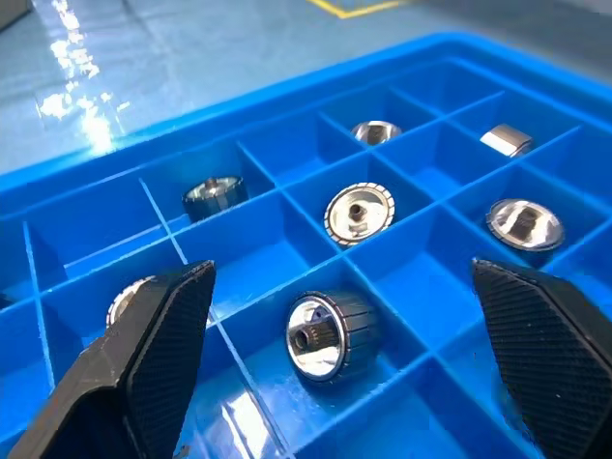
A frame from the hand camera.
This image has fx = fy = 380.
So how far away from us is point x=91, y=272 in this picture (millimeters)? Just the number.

156

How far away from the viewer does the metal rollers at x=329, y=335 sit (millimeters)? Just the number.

152

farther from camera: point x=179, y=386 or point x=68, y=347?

point x=68, y=347

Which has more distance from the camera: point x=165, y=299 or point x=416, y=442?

point x=416, y=442

